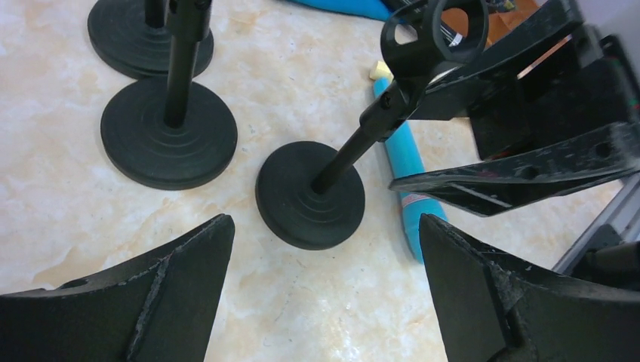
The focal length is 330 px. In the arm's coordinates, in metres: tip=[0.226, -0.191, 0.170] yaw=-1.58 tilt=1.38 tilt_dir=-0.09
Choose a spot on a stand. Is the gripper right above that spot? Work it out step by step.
Stand: pixel (170, 147)
Spot straight below the gripper: (255, 284)
Offset right in the image ≈ -0.088 m
Offset up in the image ≈ 0.102 m
Image right, in the arm's axes = (cos(yaw), sin(yaw)) = (cos(-1.58), sin(-1.58)) = (-0.009, -1.000)
Image up, in the arm's axes = (-sin(yaw), cos(yaw)) = (1.000, -0.009)
Move = offset right × image right + offset up × image up = -0.088 × (-0.009, -1.000) + 0.102 × (1.000, -0.009) = (0.103, 0.087) m
Target = tip + move = (0.226, -0.191) + (0.103, 0.087) = (0.329, -0.104) m
Distance to move = √(0.103² + 0.087²) = 0.135 m
Lined up (within 0.02 m)? 0.135 ≥ 0.02, so no
